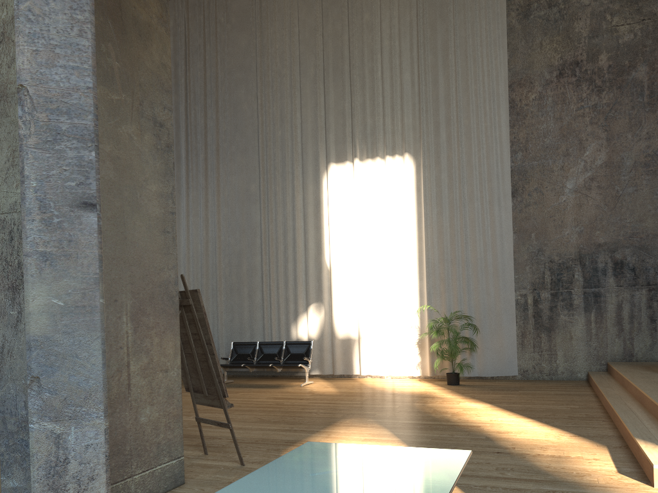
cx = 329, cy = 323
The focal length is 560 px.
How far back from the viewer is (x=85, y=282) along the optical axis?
2.57 metres

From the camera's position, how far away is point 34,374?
97.8 inches

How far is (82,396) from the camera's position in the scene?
2561mm

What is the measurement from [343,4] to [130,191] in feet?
31.1

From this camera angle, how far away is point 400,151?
36.5 feet

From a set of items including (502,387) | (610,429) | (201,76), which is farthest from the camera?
(201,76)

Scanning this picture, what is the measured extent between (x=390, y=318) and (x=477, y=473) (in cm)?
690

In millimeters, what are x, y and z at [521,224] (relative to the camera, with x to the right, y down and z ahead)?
(3566, -1814, 10464)

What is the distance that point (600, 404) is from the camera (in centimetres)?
751

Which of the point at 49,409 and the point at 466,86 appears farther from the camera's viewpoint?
the point at 466,86

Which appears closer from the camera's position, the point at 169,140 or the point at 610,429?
the point at 169,140

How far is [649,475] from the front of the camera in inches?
164

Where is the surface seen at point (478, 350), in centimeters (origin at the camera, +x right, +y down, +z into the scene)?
(282, 53, 1066)

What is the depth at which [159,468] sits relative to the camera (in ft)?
13.6

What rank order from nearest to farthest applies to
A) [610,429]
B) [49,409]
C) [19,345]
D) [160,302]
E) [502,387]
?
[49,409], [19,345], [160,302], [610,429], [502,387]

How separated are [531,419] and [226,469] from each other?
3729 mm

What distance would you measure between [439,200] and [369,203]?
140cm

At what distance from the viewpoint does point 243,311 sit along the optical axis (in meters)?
12.4

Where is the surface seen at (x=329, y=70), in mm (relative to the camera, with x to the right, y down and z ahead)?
(7, -5174, 11559)

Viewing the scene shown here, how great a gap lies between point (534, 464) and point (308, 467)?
2699mm

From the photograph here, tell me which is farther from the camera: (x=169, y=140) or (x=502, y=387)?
(x=502, y=387)

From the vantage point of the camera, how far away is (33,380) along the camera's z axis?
2.50m

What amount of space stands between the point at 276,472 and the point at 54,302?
1267 mm
